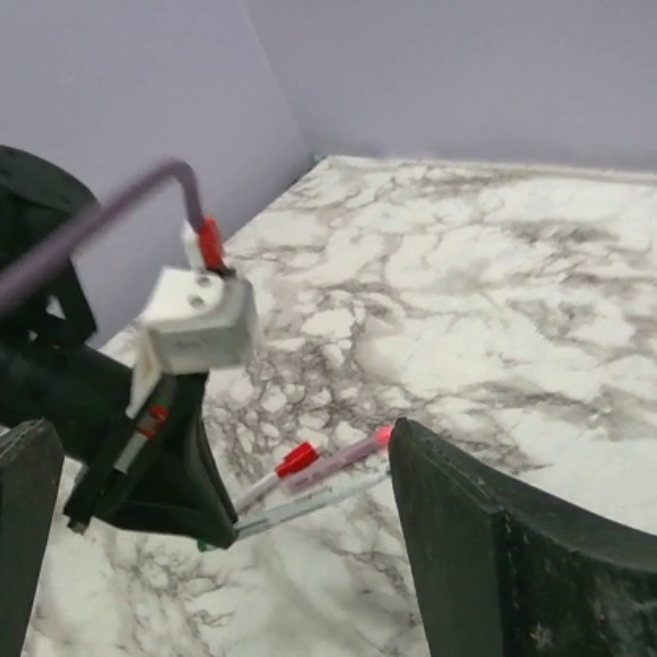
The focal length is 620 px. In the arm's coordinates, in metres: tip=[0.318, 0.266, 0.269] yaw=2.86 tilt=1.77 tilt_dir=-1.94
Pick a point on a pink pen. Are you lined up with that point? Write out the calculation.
Pink pen: at (361, 449)
Spot straight below the gripper: below the image
Offset right in the image ≈ -0.012 m
Offset up in the image ≈ 0.208 m
Image right, in the arm's axes = (cos(yaw), sin(yaw)) = (cos(2.86), sin(2.86)) = (-0.961, 0.278)
Image up, in the arm's axes = (-sin(yaw), cos(yaw)) = (-0.278, -0.961)
Move = offset right · image right + offset up · image up = -0.012 · (-0.961, 0.278) + 0.208 · (-0.278, -0.961) = (-0.046, -0.203) m
New position = tip + move = (0.318, 0.266) + (-0.046, -0.203) = (0.272, 0.063) m
Length of the move = √((-0.046)² + (-0.203)²) = 0.208 m
Lined up (within 0.02 m)? 0.208 ≥ 0.02, so no
